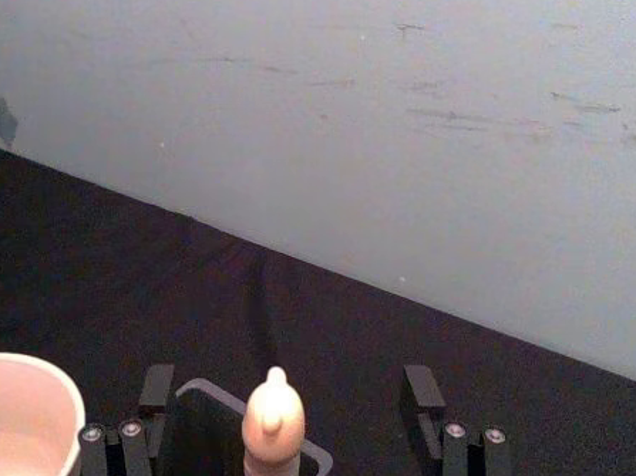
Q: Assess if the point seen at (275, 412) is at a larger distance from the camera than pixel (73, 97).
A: no
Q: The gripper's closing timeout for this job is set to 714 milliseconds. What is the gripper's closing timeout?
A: 714 milliseconds
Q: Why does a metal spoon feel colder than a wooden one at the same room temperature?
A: Metal conducts heat away from your hand faster than wood does.
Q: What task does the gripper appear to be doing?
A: Lining up to grasp an object
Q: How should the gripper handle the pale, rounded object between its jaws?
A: Close the jaws slowly and evenly around its body so it doesn't slip or tip over.
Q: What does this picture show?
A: A two-jawed gripper is positioned over a dark cloth with a pale, rounded object between its jaws, a light pinkish container at the left, and a scuffed grey wall behind.
